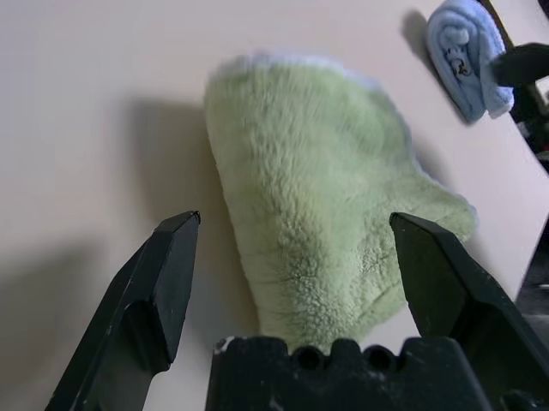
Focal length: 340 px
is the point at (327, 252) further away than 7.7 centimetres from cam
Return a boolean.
true
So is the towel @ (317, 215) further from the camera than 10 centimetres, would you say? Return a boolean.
true
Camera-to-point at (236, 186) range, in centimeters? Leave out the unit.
15
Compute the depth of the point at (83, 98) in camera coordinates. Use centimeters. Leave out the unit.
16
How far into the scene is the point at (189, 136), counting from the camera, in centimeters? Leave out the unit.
18
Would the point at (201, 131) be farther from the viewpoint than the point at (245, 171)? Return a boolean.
true
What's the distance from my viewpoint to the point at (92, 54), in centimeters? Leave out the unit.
17
